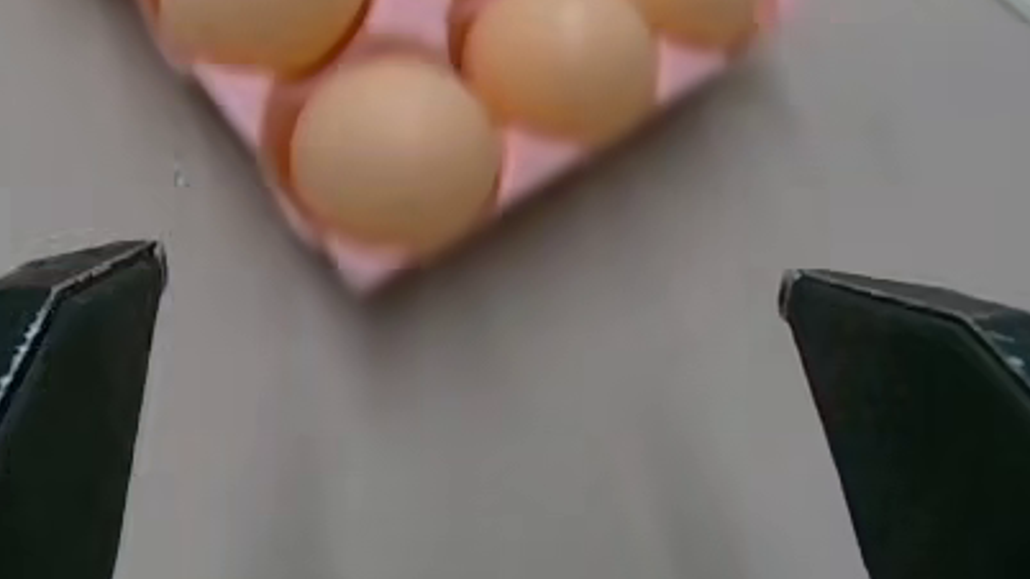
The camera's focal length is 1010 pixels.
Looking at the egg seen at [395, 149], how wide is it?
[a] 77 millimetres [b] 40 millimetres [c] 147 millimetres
b
